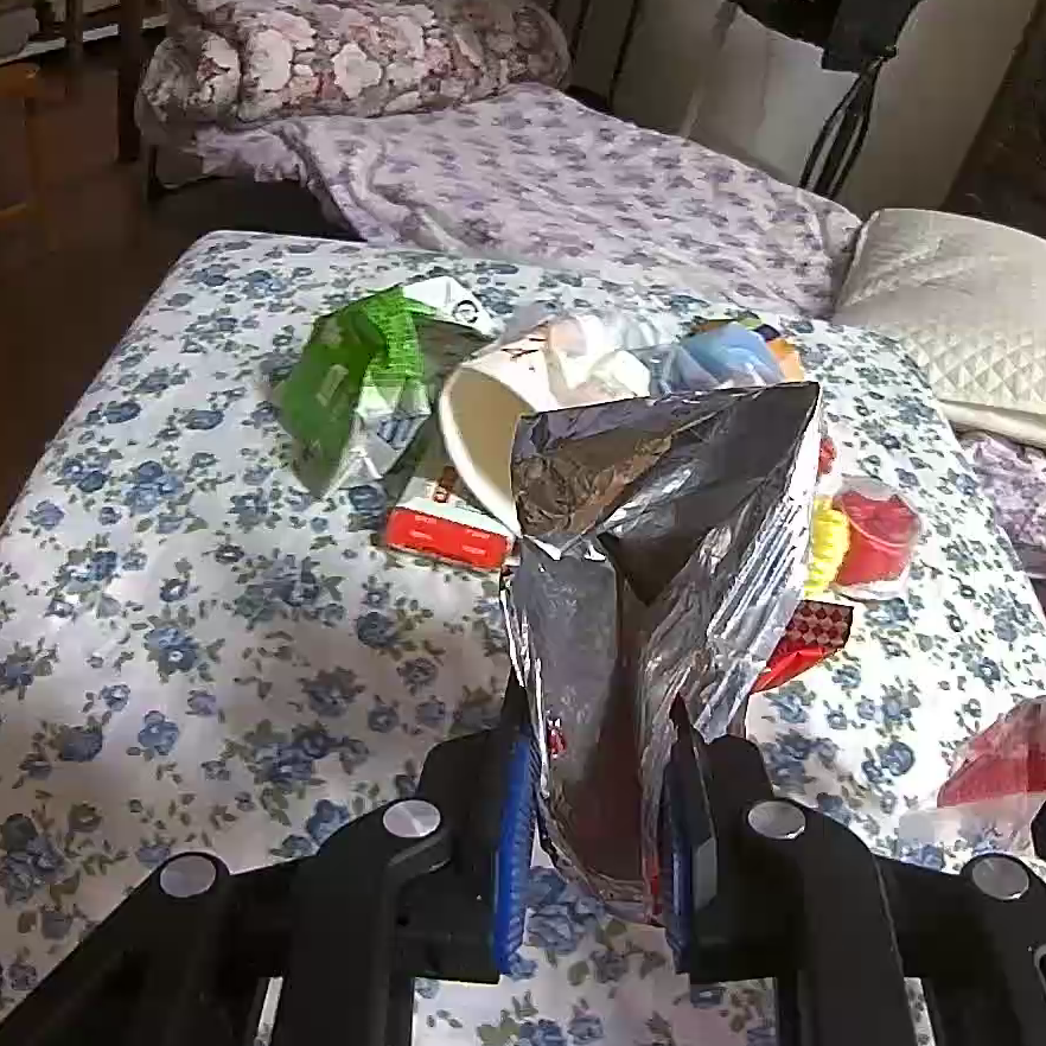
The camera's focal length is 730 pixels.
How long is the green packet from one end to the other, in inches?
4.1in

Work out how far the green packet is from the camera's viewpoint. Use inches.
9.5in

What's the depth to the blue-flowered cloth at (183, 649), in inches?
8.5in

